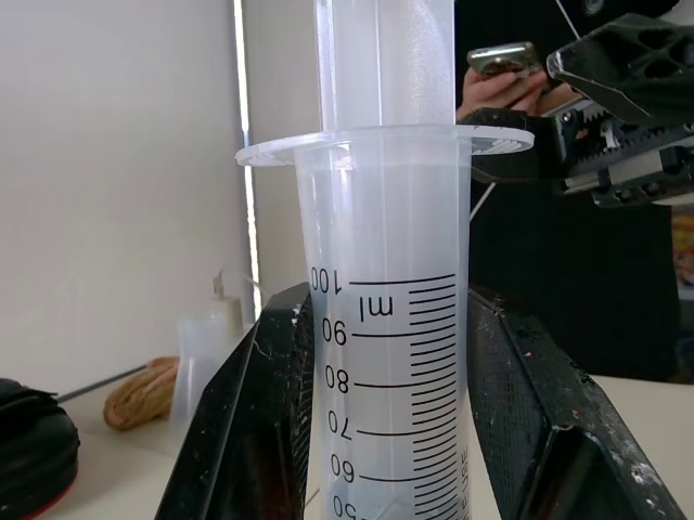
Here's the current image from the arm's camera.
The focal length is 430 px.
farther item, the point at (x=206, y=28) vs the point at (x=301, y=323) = point at (x=206, y=28)
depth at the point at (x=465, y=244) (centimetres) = 9.1
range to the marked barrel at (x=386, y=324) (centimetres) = 8.4
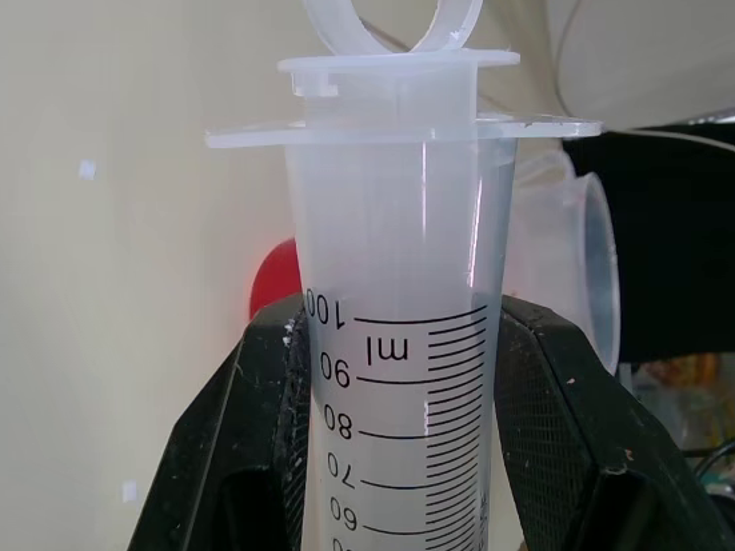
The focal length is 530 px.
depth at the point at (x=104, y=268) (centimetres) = 13.7
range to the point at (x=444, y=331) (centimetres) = 8.3
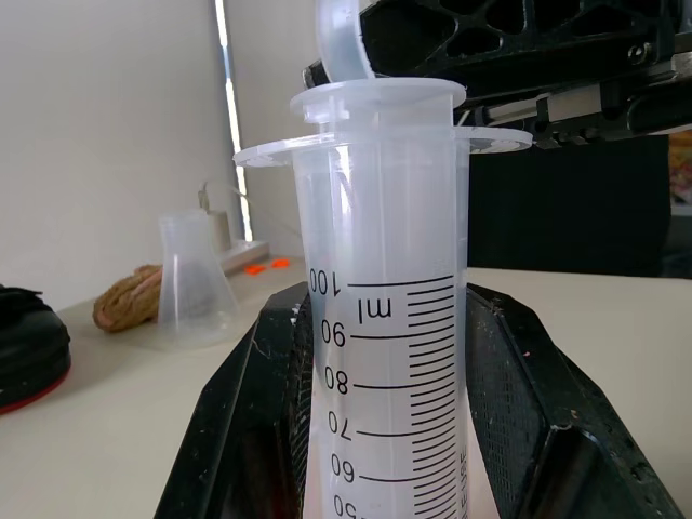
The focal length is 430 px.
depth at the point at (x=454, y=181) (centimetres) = 8.4
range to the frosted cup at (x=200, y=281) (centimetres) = 43.7
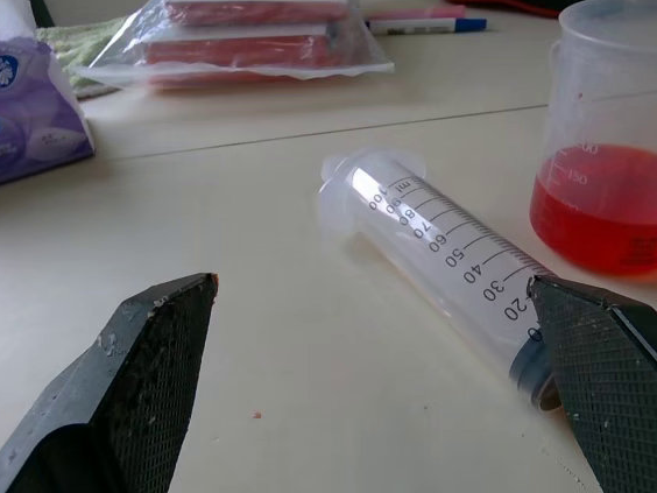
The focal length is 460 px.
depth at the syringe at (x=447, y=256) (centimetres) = 16.4
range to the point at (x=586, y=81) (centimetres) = 15.9
